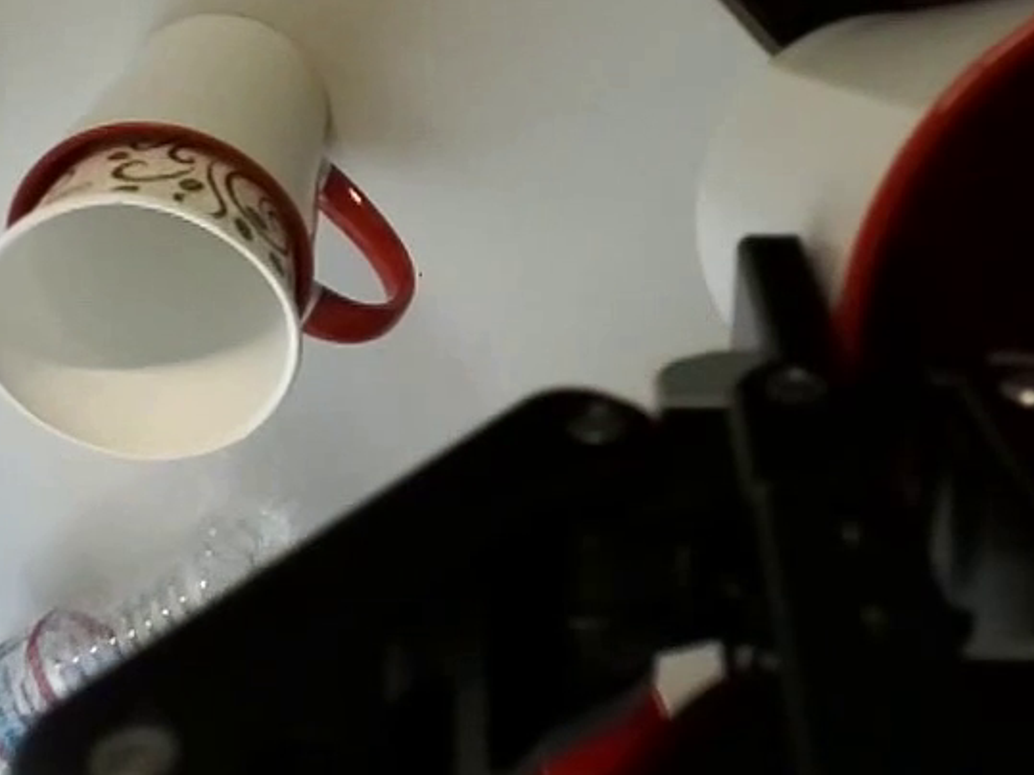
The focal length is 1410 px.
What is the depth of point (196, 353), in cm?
41.3
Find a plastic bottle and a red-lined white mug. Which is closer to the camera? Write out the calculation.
Plastic bottle: pixel (45, 660), depth ≈ 58.2 cm
Red-lined white mug: pixel (156, 305), depth ≈ 41.0 cm
Depths: 41.0 < 58.2
Answer: red-lined white mug
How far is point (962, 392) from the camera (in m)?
0.129
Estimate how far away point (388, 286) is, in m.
0.521
